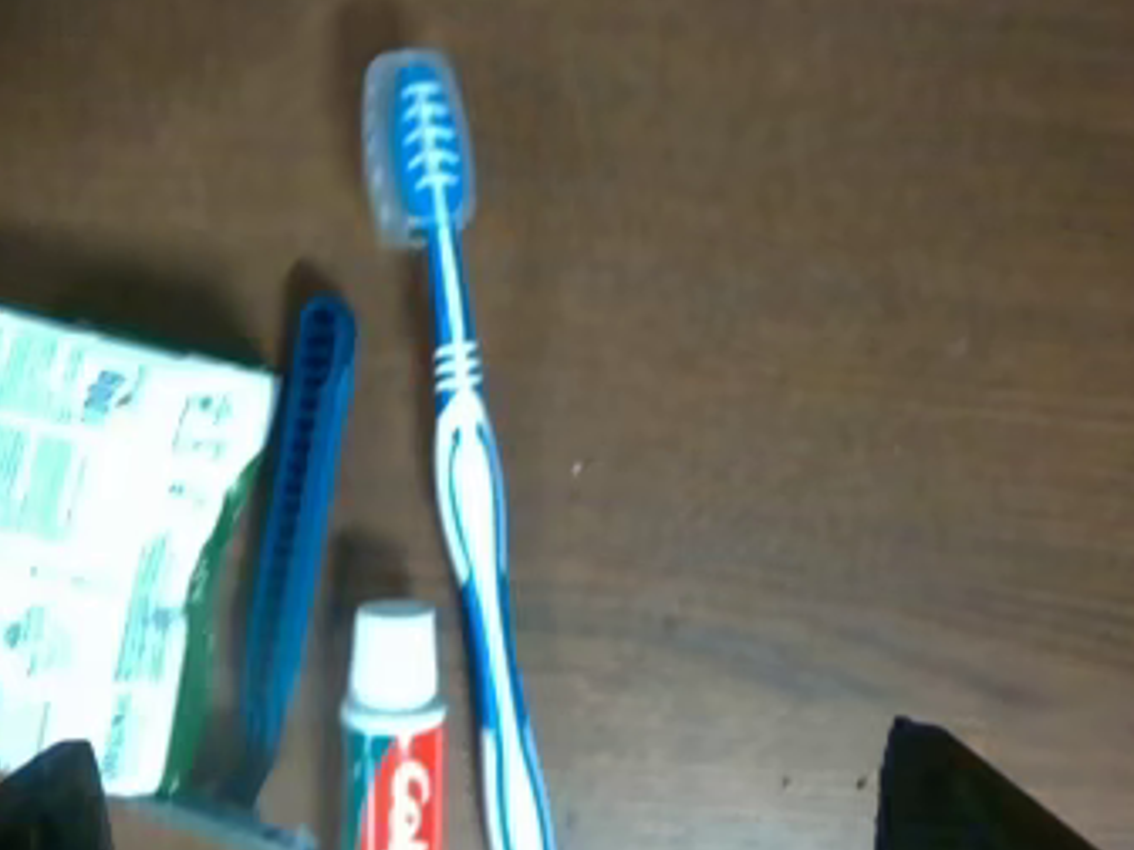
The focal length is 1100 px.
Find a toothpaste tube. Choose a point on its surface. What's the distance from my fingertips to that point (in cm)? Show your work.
Where the fingertips would meet: at (450, 803), depth ≈ 9.5 cm
Toothpaste tube: at (383, 780), depth ≈ 21.5 cm
Ahead = object depth - fingertip depth = 21.5 - 9.5 = 12.0 cm
Right of the fingertips ≈ -1.3 cm
Down from the fingertips ≈ 4.0 cm
Total distance = √(ahead² + right² + down²) = √(12.0² + (-1.3)² + 4.0²) = 12.7 cm
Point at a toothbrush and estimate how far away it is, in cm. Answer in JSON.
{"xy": [420, 180], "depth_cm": 21.5}
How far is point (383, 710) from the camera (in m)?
0.22
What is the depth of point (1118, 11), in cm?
25.0
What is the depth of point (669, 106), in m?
0.24
